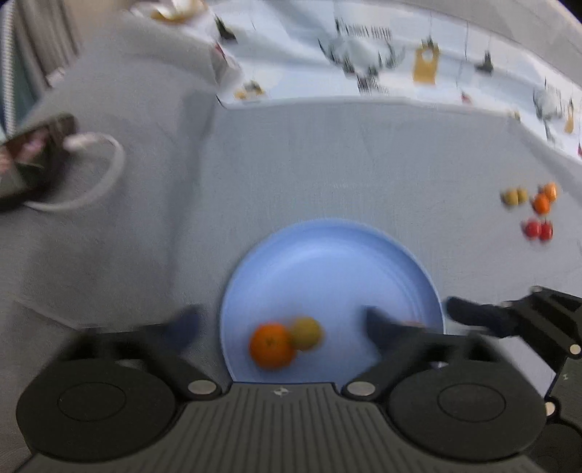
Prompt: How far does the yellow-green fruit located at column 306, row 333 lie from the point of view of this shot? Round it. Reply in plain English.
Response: The yellow-green fruit located at column 306, row 333 lies at roughly 19 cm from the camera.

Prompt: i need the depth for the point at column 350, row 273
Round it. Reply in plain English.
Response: The camera sees the point at column 350, row 273 at a depth of 26 cm.

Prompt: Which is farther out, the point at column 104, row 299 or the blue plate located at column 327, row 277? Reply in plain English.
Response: Depth comparison of the point at column 104, row 299 and the blue plate located at column 327, row 277: the farther is the blue plate located at column 327, row 277.

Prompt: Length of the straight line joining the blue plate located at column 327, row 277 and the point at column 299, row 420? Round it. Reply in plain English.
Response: Measured in 3D, the distance from the blue plate located at column 327, row 277 to the point at column 299, row 420 is 21 cm.

